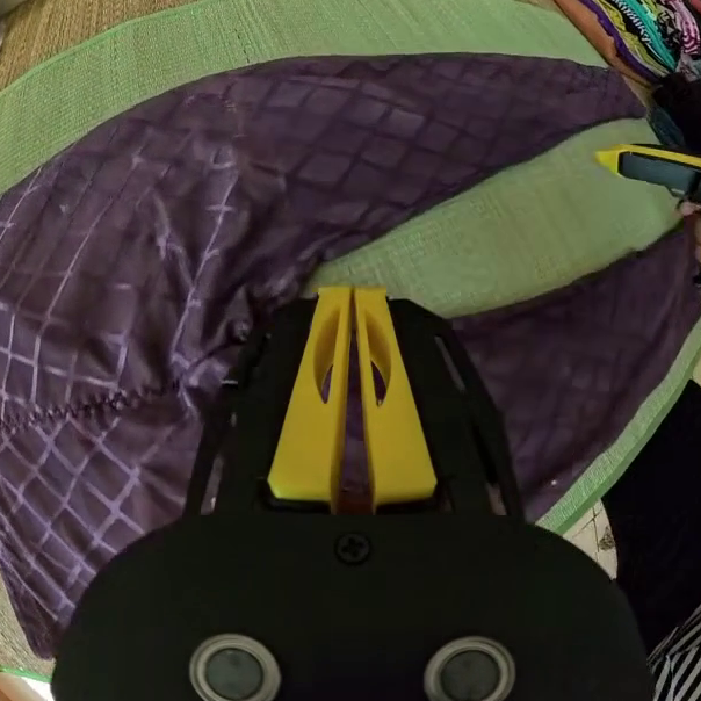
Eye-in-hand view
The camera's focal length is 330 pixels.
Question: Quick one: depth of the spot at [262, 102], in centimeters? No need to be exact.
Answer: 23 centimetres

Question: Depth check: which is nearer the camera, the spot at [499, 49] or the spot at [384, 164]?
Answer: the spot at [384, 164]

Question: camera to the spot at [174, 196] distance pls
Measure in centimeters. No need to be exact.
Answer: 22 centimetres

Question: If I'm looking through this camera, how far away is the spot at [464, 301], in centimeters? No need to be exact.
Answer: 27 centimetres

